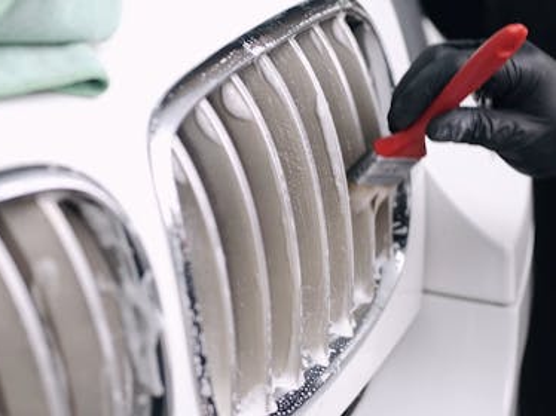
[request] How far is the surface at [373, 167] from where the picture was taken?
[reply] about 46.3 in
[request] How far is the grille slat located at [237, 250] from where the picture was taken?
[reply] about 41.0 in
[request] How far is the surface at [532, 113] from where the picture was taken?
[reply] about 48.4 in
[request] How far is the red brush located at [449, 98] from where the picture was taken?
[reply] about 45.7 in
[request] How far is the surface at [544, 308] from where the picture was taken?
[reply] about 57.7 in
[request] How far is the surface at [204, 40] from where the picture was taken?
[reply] about 40.9 in
